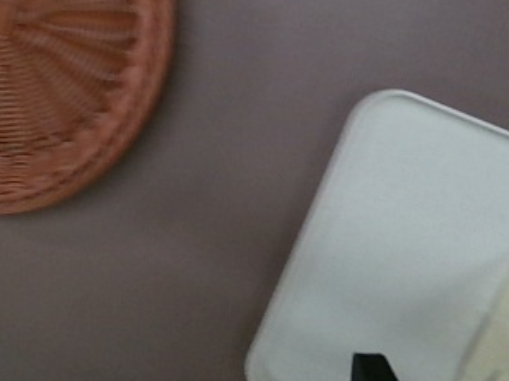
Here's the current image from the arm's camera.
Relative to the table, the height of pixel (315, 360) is 0.0 centimetres.
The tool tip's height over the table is 35.2 centimetres.
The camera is 50.4 centimetres above the table.
